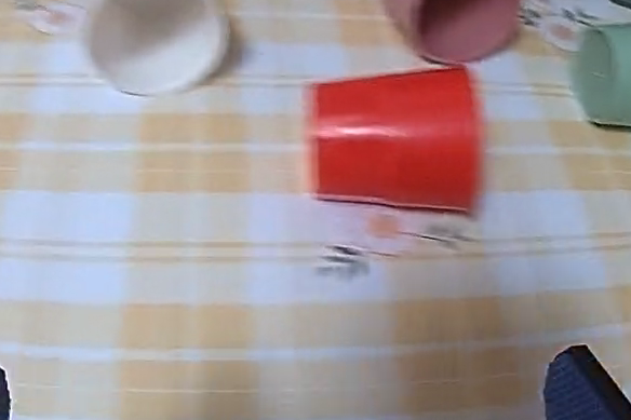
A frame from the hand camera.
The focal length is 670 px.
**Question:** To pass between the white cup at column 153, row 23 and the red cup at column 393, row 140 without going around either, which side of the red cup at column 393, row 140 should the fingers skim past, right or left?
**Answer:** Left

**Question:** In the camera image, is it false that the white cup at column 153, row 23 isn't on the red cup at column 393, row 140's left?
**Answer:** Yes

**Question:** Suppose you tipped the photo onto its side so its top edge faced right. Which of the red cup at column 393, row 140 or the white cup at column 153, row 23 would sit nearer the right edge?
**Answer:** The white cup

